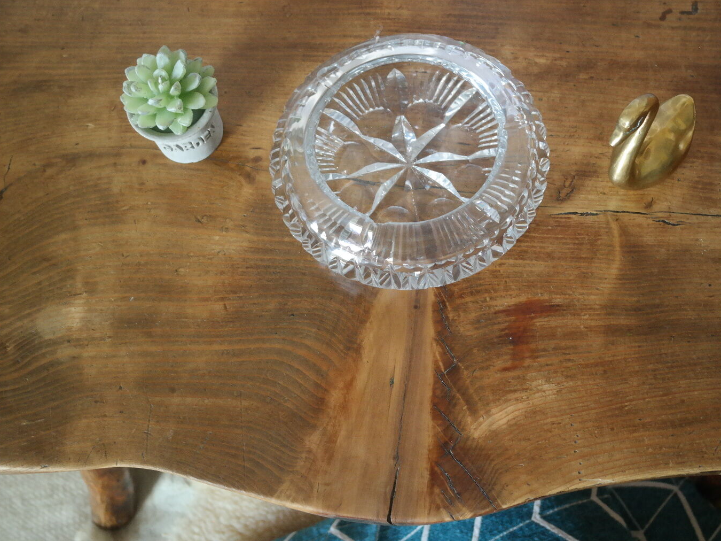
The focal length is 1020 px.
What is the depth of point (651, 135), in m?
0.72
